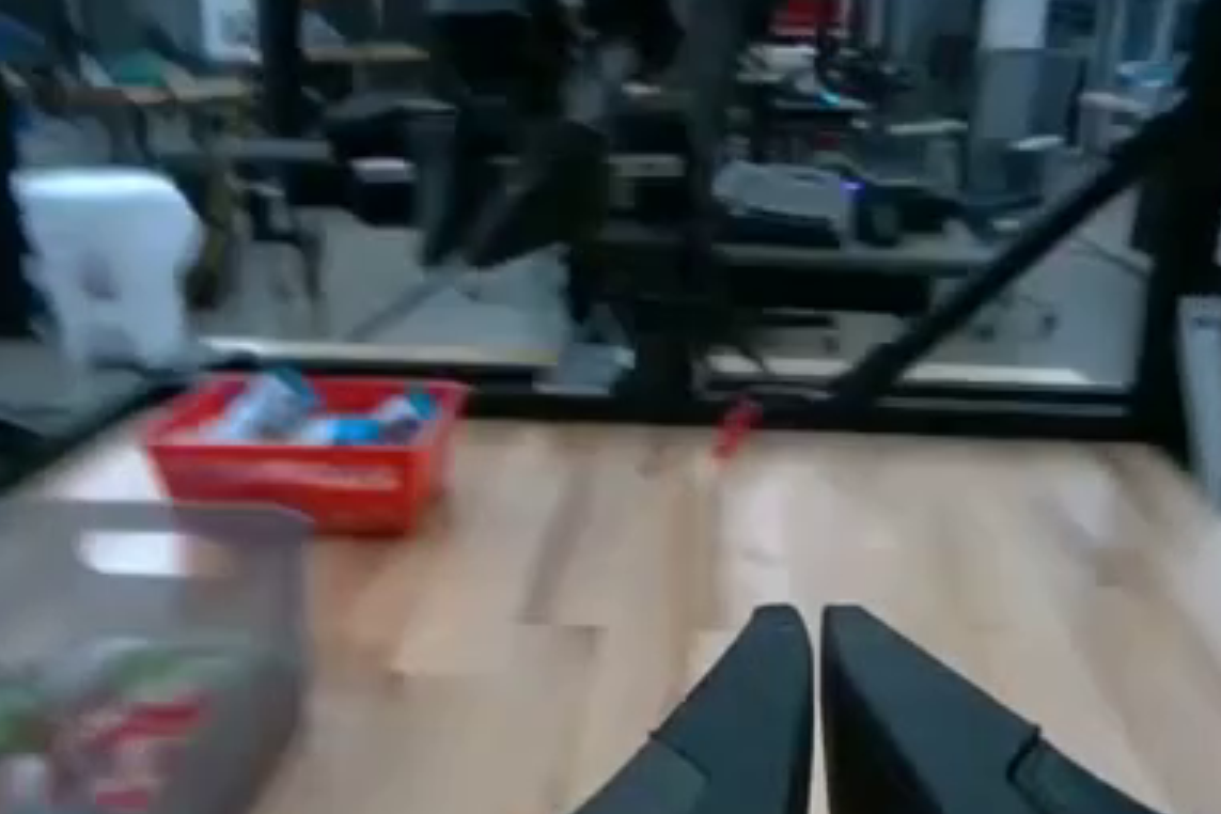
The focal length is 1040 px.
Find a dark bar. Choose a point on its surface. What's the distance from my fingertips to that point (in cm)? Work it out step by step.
Where the fingertips would meet: pixel (817, 649), depth ≈ 11.0 cm
Dark bar: pixel (857, 389), depth ≈ 74.2 cm
Forward = object depth - fingertip depth = 74.2 - 11.0 = 63.2 cm
Right of the fingertips ≈ 8.7 cm
Down from the fingertips ≈ -7.5 cm
Distance = sqrt(forward^2 + right^2 + down^2) = sqrt(63.2^2 + 8.7^2 + (-7.5)^2) = 64.2 cm
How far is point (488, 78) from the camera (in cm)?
48.5
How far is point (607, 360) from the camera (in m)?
0.801
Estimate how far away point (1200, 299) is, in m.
0.705
